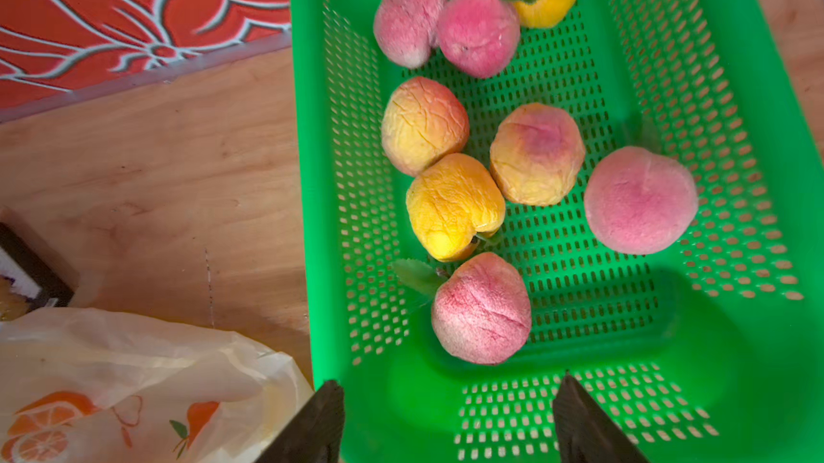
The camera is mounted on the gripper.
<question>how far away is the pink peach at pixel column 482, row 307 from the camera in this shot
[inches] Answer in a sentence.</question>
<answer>The depth of the pink peach at pixel column 482, row 307 is 7.7 in.</answer>
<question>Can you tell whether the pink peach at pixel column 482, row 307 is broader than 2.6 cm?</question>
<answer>Yes.</answer>
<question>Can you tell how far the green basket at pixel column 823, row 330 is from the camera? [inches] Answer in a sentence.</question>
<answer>The depth of the green basket at pixel column 823, row 330 is 5.8 in.</answer>
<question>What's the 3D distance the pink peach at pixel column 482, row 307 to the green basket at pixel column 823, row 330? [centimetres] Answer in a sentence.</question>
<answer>Taking depth into account, the pink peach at pixel column 482, row 307 and the green basket at pixel column 823, row 330 are 15.9 cm apart.</answer>
